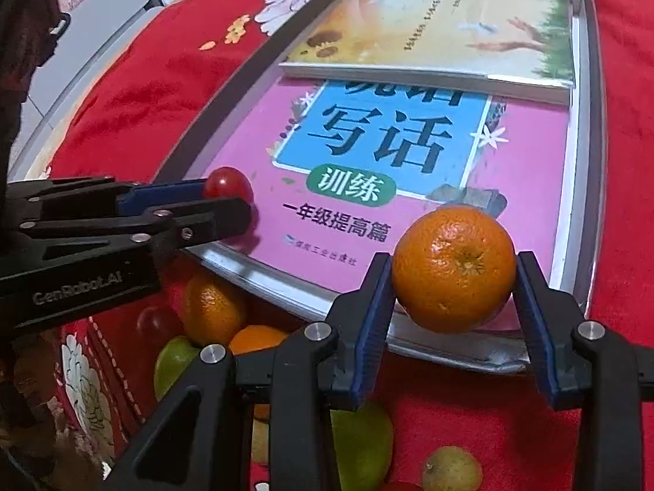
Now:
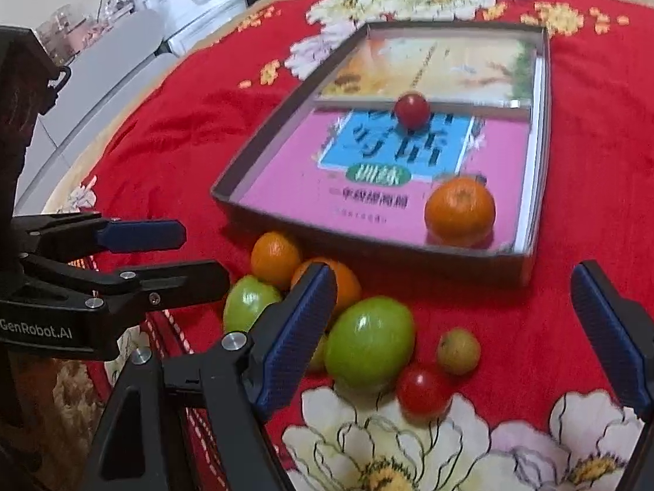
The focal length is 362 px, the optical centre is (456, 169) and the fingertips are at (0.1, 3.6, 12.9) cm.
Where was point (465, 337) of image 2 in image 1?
[460, 459]
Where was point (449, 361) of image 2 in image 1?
[438, 488]
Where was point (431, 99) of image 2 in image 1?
[432, 68]
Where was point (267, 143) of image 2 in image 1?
[217, 125]
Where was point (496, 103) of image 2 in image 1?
[521, 78]
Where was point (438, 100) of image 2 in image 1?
[442, 70]
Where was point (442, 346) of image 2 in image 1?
[429, 469]
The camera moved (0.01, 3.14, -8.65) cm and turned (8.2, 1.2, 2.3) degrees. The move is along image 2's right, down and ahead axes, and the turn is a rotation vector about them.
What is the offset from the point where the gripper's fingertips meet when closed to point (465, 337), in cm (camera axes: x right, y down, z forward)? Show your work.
Same point in image 1: (460, 459)
Lens distortion: too large to triangulate
Estimated depth ≈ 16.5 cm
Right of the camera ≈ 0.4 cm
Down from the camera ≈ 8.3 cm
Offset = (right, down, depth) − fingertips = (0.4, 8.3, 16.5) − (0.1, 3.6, 12.9) = (0.3, 4.7, 3.6) cm
Would the fingertips close on that exact spot? no
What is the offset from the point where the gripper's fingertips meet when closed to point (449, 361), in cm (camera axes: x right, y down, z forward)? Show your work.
Same point in image 1: (438, 488)
Lens distortion: too large to triangulate
Estimated depth ≈ 15.8 cm
Right of the camera ≈ -0.3 cm
Down from the camera ≈ 9.4 cm
Offset = (right, down, depth) − fingertips = (-0.3, 9.4, 15.8) − (0.1, 3.6, 12.9) = (-0.4, 5.8, 2.9) cm
Would the fingertips close on that exact spot? no
